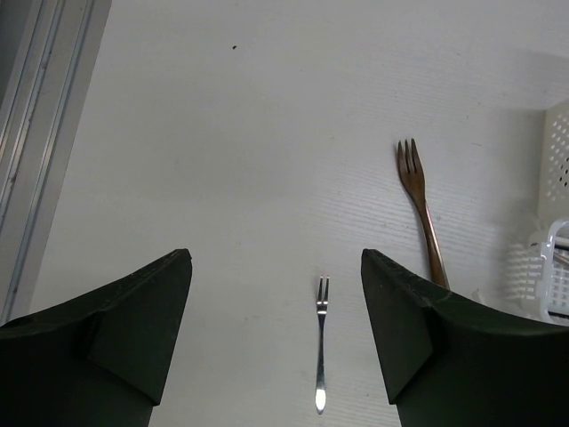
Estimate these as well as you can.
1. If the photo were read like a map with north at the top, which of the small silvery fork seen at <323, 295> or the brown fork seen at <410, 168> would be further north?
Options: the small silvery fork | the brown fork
the brown fork
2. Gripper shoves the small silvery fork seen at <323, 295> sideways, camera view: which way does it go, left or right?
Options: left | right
right
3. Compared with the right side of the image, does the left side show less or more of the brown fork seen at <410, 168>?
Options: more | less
less
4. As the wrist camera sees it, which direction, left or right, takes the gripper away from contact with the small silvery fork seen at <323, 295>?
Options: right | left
left
